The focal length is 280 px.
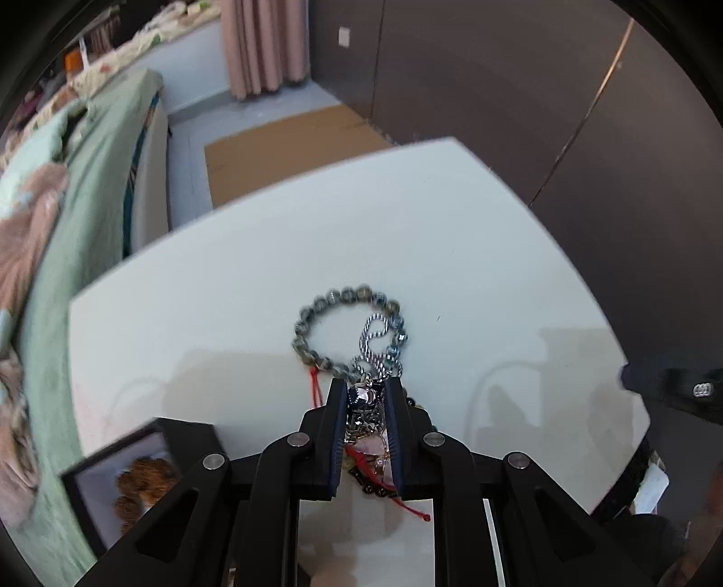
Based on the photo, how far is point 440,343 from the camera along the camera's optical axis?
0.169 m

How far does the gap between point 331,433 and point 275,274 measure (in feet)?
0.417

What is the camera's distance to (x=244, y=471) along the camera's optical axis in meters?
0.067

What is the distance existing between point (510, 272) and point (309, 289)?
0.487 ft

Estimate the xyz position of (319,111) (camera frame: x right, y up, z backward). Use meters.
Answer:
(-0.202, 0.919, -1.010)

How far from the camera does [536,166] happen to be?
0.466 m

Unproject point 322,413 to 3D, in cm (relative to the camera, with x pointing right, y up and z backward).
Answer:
(-1.4, -3.5, -9.2)

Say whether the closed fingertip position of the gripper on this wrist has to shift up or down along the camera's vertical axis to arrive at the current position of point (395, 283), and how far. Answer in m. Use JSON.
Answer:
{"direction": "up", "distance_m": 0.055}

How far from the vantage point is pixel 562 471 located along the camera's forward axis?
5.27 inches

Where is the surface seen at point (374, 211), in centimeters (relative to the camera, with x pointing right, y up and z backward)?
(0.8, 7.9, -20.5)

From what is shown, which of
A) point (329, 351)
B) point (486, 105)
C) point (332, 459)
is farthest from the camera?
point (486, 105)

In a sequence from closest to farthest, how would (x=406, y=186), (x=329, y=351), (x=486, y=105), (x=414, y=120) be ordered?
(x=329, y=351), (x=406, y=186), (x=486, y=105), (x=414, y=120)

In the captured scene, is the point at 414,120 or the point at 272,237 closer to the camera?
the point at 272,237

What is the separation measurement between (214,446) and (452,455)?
0.125m

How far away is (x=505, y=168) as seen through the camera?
21.65 inches

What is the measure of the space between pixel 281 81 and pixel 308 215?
1.466 metres

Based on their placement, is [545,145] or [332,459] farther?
[545,145]

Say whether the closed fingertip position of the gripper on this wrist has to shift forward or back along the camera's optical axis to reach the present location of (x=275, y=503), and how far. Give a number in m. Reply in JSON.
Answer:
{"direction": "back", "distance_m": 0.079}

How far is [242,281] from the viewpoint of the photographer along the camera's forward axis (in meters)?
0.176

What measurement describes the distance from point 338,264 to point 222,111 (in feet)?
4.988

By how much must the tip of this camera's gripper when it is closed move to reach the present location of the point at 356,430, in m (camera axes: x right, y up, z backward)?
(-0.003, -0.028, -0.009)

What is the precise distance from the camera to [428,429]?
0.282 ft

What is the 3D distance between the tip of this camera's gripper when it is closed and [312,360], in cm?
3.9

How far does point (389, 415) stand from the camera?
93mm

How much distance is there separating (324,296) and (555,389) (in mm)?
174

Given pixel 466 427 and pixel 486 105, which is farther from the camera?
pixel 486 105

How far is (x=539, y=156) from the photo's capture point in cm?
44.4
